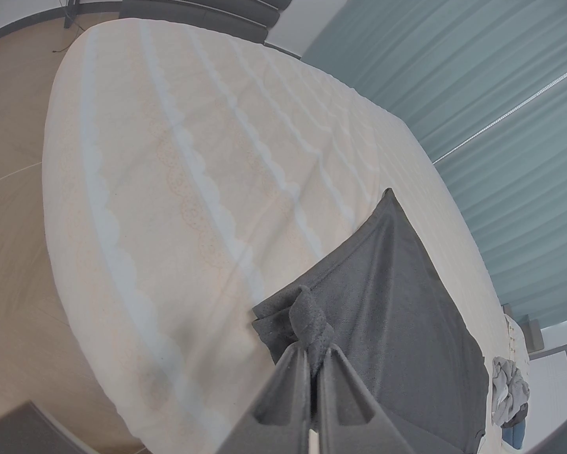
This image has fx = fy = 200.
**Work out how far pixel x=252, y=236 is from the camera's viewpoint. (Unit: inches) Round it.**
Depth: 6 in.

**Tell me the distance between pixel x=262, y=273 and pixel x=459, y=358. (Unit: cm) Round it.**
They're about 38 cm apart.

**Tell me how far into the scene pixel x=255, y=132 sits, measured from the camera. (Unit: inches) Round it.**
Its depth is about 9 in.

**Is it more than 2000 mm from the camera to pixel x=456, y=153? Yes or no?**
no

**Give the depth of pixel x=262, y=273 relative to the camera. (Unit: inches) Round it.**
6 in from the camera.

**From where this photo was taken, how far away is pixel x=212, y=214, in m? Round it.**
0.15 m.

